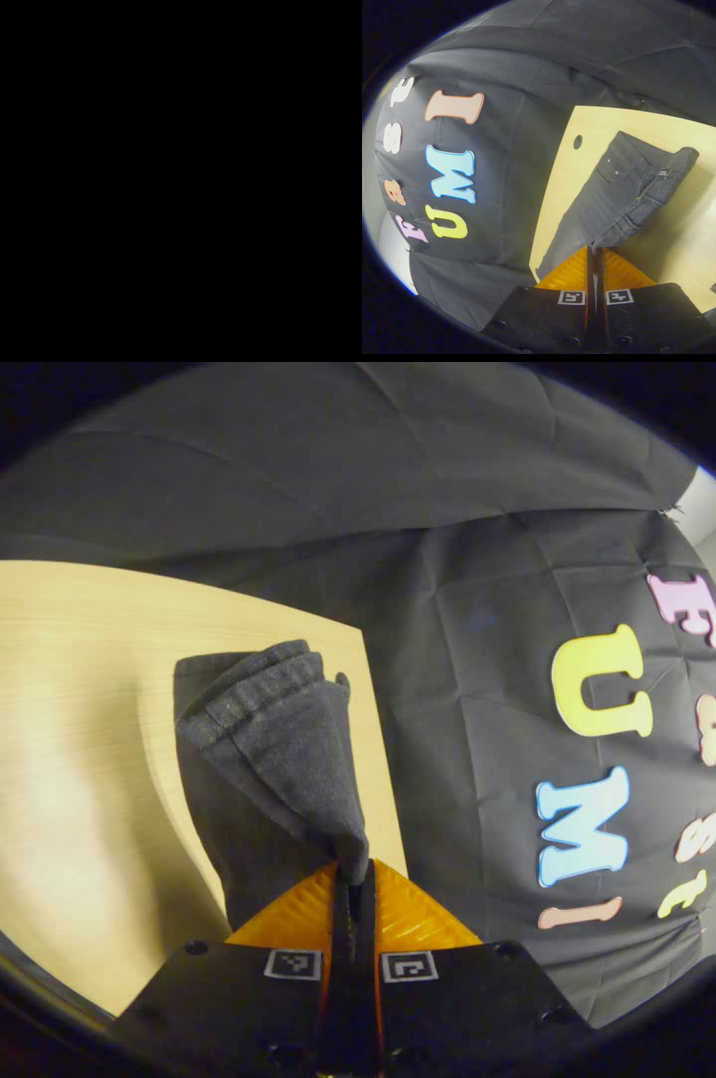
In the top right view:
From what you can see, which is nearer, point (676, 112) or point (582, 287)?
point (582, 287)

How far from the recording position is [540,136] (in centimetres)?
72.9

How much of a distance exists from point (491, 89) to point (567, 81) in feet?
1.151

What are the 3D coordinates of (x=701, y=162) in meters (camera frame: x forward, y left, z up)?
(0.144, -0.244, 0.031)

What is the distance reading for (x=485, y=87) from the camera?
0.592m

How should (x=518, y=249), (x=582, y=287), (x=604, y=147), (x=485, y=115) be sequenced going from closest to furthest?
(x=582, y=287) → (x=604, y=147) → (x=485, y=115) → (x=518, y=249)

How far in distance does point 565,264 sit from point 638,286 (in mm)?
60

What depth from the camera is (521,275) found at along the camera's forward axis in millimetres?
1195

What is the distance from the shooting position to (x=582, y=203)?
0.414 metres

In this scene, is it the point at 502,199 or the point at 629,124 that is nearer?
the point at 629,124

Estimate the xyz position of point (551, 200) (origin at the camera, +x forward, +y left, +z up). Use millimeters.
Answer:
(707, -57, -119)

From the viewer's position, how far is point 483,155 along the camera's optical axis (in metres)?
0.721

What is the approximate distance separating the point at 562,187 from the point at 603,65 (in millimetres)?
573

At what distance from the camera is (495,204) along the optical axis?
2.822ft

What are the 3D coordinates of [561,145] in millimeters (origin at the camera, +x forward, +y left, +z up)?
(699, -96, 163)

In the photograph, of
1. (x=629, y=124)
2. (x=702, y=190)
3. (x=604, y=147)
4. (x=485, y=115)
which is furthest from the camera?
(x=485, y=115)

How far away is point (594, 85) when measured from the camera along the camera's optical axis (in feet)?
2.021

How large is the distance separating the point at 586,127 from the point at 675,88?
387 mm

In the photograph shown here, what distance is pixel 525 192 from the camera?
0.843 m

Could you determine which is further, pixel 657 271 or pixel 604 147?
pixel 604 147

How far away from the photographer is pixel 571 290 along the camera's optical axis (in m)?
0.067

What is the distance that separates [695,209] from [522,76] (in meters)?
0.787

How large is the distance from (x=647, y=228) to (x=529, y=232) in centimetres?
86.7
